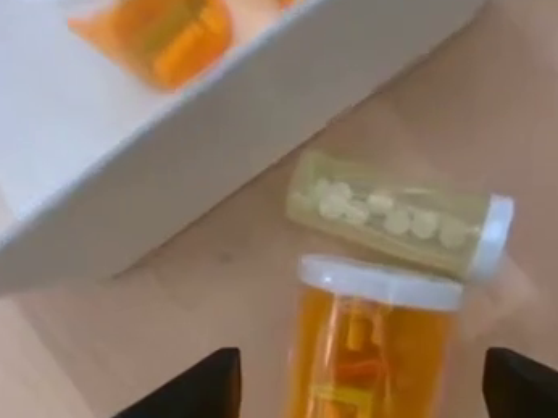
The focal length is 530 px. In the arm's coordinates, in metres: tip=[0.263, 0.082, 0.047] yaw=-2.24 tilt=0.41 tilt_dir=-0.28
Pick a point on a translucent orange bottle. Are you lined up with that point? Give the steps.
Translucent orange bottle: pixel (378, 310)
Going straight down, the gripper lands at: (379, 357)
Offset right in the image ≈ -0.001 m
Offset up in the image ≈ 0.012 m
Image right, in the arm's axes = (cos(yaw), sin(yaw)) = (cos(-2.24), sin(-2.24)) = (-0.620, -0.784)
Image up, in the arm's axes = (-sin(yaw), cos(yaw)) = (0.784, -0.620)
Move = offset right * image right + offset up * image up = -0.001 * (-0.620, -0.784) + 0.012 * (0.784, -0.620) = (0.010, -0.007) m
New position = tip + move = (0.263, 0.082) + (0.010, -0.007) = (0.273, 0.075) m
Length of the move = sqrt(0.010^2 + (-0.007)^2) = 0.012 m
Lined up (within 0.02 m)? 0.012 < 0.02, so yes
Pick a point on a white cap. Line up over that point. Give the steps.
White cap: pixel (489, 254)
Going straight down, the gripper lands at: (379, 357)
Offset right in the image ≈ 0.029 m
Offset up in the image ≈ 0.027 m
Image right, in the arm's axes = (cos(yaw), sin(yaw)) = (cos(-2.24), sin(-2.24)) = (-0.620, -0.784)
Image up, in the arm's axes = (-sin(yaw), cos(yaw)) = (0.784, -0.620)
Move = offset right * image right + offset up * image up = 0.029 * (-0.620, -0.784) + 0.027 * (0.784, -0.620) = (0.003, -0.039) m
New position = tip + move = (0.263, 0.082) + (0.003, -0.039) = (0.266, 0.043) m
Length of the move = sqrt(0.003^2 + (-0.039)^2) = 0.039 m
Lined up before the move (within 0.02 m)? 0.039 >= 0.02, so no
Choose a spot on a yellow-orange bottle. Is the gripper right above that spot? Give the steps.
Yellow-orange bottle: pixel (158, 29)
Going straight down, the gripper lands at: (379, 357)
Offset right in the image ≈ -0.069 m
Offset up in the image ≈ 0.096 m
Image right, in the arm's axes = (cos(yaw), sin(yaw)) = (cos(-2.24), sin(-2.24)) = (-0.620, -0.784)
Image up, in the arm's axes = (-sin(yaw), cos(yaw)) = (0.784, -0.620)
Move = offset right * image right + offset up * image up = -0.069 * (-0.620, -0.784) + 0.096 * (0.784, -0.620) = (0.118, -0.005) m
New position = tip + move = (0.263, 0.082) + (0.118, -0.005) = (0.381, 0.077) m
Length of the move = sqrt(0.118^2 + (-0.005)^2) = 0.118 m
Lined up (within 0.02 m)? 0.118 >= 0.02, so no
